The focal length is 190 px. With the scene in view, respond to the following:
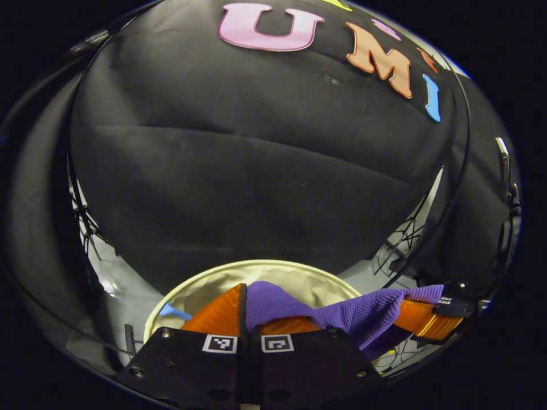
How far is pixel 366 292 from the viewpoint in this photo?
0.850 m

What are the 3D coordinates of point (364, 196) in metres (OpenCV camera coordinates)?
(0.294, -0.033, 0.535)

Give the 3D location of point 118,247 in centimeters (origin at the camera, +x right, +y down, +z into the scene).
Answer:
(-48.5, 15.7, 40.8)

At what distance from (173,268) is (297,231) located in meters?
0.427

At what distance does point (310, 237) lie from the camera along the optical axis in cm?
58.3

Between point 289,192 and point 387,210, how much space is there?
16.20 inches

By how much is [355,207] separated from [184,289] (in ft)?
1.756

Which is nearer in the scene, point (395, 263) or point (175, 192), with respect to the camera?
point (175, 192)

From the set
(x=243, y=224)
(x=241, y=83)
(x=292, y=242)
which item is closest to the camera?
(x=241, y=83)

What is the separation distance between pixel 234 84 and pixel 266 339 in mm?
459

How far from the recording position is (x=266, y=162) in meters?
0.430

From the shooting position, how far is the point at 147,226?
0.405 meters

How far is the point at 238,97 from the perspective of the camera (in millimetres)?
335

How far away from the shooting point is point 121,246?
1.340 feet

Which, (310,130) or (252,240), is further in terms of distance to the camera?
(252,240)

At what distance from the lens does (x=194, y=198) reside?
418 millimetres

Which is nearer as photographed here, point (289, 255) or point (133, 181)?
point (133, 181)

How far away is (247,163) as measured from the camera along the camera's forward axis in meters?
0.421

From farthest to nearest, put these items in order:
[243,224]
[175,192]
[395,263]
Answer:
[395,263], [243,224], [175,192]

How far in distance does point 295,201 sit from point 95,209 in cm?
58.5

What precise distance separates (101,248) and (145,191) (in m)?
0.660

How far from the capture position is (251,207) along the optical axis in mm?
483

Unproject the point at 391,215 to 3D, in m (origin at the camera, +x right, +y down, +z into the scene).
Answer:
(0.477, 0.044, 0.619)
